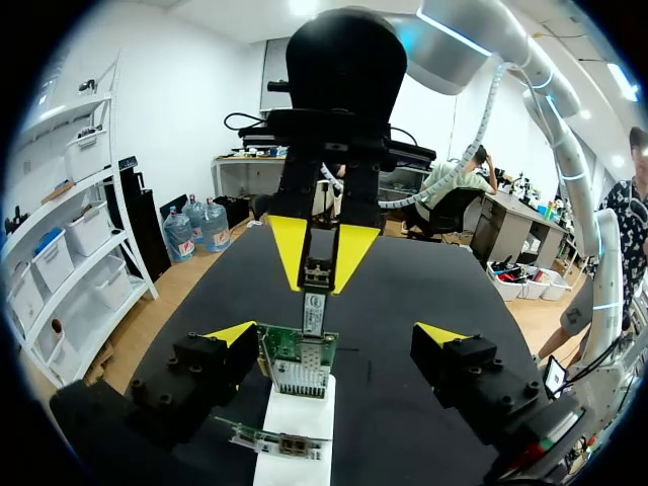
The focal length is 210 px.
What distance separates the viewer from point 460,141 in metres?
2.32

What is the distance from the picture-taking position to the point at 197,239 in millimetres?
1768

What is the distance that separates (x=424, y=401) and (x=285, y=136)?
0.33 meters

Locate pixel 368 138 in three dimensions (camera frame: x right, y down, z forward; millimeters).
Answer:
(23, -75, 131)

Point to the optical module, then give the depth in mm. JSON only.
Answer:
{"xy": [315, 307], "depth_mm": 133}

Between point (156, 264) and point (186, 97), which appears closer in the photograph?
point (156, 264)

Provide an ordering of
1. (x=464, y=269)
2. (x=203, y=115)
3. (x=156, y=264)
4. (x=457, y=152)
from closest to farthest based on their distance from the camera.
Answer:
(x=464, y=269) < (x=156, y=264) < (x=203, y=115) < (x=457, y=152)

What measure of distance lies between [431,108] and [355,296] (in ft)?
9.83

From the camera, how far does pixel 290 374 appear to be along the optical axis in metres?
0.17

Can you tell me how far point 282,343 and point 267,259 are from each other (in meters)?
0.34

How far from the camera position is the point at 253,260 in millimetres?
461

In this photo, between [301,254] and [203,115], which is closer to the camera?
[301,254]

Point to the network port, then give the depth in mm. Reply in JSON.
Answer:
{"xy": [309, 349], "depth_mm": 152}

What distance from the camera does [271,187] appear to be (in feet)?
10.28

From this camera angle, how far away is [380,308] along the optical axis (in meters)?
0.37

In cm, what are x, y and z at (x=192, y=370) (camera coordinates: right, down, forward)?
(-4.8, 4.2, 5.2)

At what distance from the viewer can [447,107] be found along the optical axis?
7.095 ft

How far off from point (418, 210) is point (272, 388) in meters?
1.76

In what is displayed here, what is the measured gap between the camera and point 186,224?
1.54 m
